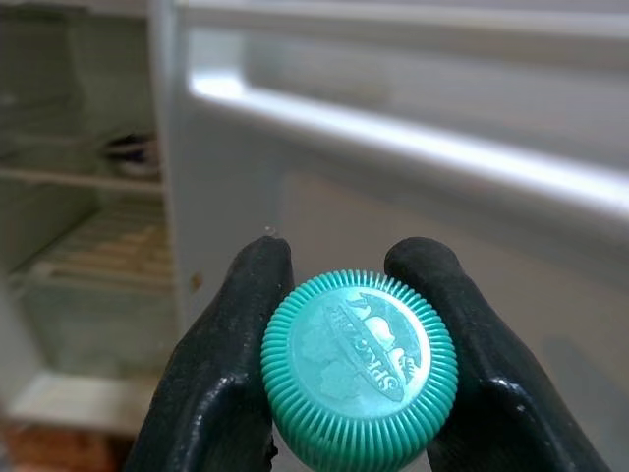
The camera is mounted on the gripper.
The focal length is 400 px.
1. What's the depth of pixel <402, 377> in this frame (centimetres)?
6.1 centimetres
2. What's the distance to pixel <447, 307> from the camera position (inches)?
2.7 inches
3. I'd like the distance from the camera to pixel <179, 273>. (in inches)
11.9 inches
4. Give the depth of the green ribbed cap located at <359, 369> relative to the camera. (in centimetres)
6.2 centimetres
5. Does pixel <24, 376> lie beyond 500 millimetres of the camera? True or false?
true
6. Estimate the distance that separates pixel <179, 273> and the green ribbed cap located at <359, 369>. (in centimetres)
26.3 centimetres
